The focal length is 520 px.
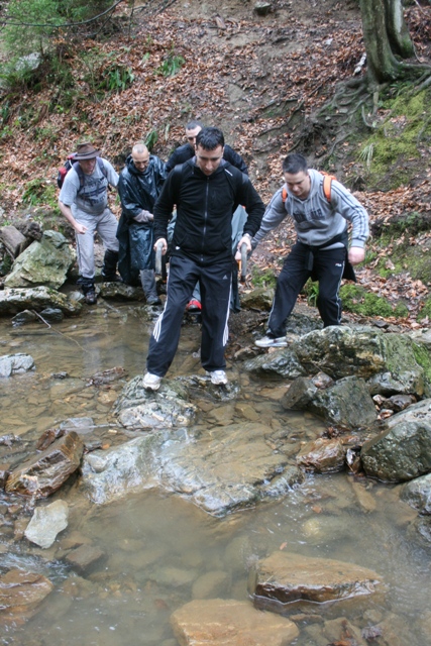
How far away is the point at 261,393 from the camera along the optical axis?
507 cm

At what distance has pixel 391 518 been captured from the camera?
131 inches

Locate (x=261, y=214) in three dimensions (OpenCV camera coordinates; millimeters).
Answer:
(430, -1005, 4789)

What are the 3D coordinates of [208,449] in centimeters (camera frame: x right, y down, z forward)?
(-6, 99, 404)

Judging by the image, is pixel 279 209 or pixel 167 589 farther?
pixel 279 209

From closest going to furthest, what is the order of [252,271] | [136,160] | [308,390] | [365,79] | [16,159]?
[308,390]
[136,160]
[252,271]
[365,79]
[16,159]

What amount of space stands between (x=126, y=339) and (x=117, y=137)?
788 cm

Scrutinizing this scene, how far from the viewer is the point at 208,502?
3.46 metres

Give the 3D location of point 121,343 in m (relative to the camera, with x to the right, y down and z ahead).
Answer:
(-1.16, 0.26, 6.38)

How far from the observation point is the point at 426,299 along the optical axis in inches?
270

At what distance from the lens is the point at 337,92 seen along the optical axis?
1039 cm

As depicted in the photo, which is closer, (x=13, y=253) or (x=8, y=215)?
(x=13, y=253)

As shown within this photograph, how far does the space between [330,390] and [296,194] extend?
187cm

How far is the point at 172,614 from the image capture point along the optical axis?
262 cm

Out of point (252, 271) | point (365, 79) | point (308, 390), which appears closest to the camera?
point (308, 390)

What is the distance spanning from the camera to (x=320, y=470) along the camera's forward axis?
3.80m

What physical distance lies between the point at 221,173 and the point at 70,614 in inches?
132

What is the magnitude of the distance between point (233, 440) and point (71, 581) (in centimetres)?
171

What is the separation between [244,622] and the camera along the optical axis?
2.55 meters

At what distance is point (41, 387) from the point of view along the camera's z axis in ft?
16.9

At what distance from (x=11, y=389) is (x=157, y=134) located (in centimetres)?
875

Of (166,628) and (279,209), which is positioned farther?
(279,209)

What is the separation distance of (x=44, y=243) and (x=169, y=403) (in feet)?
15.6
